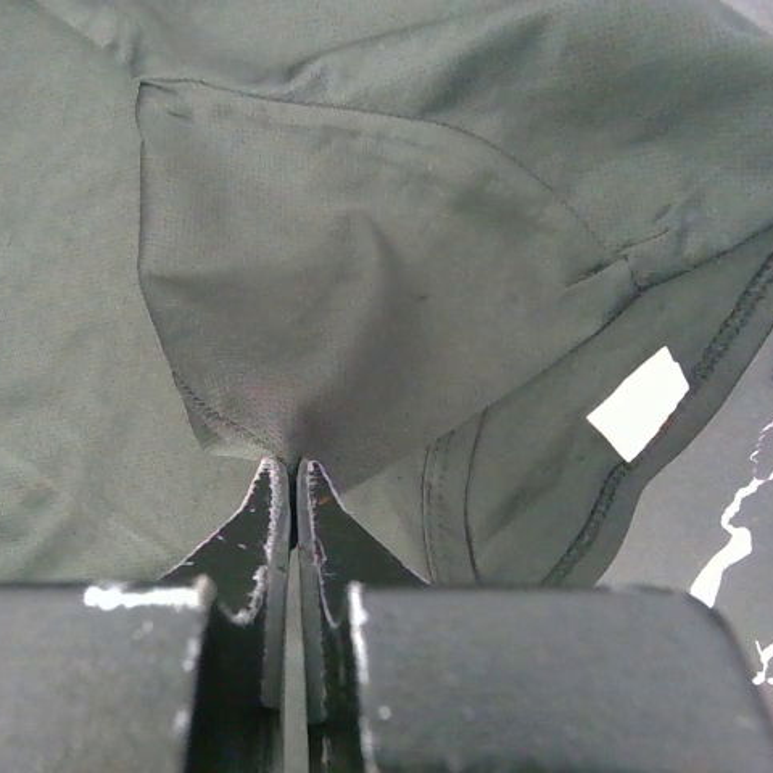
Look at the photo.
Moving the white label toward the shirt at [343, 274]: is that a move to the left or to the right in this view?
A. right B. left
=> B. left
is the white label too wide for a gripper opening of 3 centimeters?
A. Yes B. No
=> B. No
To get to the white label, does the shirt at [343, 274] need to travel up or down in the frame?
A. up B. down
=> B. down
